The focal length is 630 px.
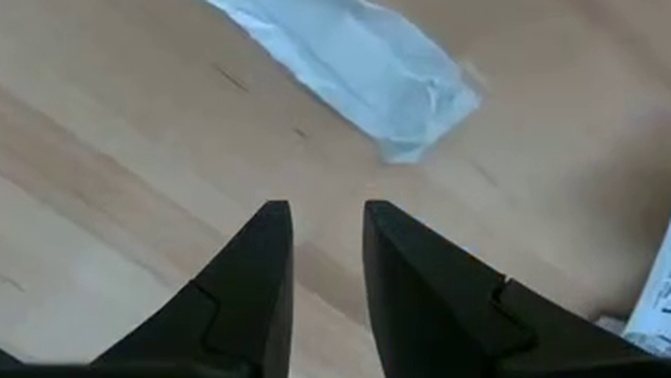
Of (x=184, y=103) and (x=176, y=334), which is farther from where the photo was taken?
(x=184, y=103)

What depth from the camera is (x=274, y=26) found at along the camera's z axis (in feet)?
0.360

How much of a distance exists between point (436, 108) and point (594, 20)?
29 millimetres

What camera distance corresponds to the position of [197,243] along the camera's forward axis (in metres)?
0.148

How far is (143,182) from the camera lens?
13.9 centimetres

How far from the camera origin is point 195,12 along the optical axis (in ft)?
0.364

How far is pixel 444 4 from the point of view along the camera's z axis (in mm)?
103

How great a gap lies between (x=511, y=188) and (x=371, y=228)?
0.113 ft

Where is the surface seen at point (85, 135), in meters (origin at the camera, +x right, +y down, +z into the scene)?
(-0.055, -0.012, 0.134)

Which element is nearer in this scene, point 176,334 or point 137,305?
point 176,334

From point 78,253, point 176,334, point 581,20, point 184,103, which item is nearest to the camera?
point 176,334

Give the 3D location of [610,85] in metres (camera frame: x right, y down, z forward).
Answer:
(0.045, -0.017, 0.106)

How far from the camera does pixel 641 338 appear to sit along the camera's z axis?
0.129 m

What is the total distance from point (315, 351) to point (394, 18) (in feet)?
0.302

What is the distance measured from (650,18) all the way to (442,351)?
0.204 ft

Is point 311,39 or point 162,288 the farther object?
point 162,288

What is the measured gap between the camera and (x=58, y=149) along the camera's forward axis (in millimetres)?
138

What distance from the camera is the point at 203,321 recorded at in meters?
0.065

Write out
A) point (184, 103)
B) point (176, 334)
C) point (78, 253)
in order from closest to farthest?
1. point (176, 334)
2. point (184, 103)
3. point (78, 253)

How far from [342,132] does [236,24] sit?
0.029 m

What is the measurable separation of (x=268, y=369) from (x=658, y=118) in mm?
78

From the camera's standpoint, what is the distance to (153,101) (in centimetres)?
12.5

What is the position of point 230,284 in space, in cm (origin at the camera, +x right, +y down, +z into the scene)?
(-1.2, 1.1, 7.5)
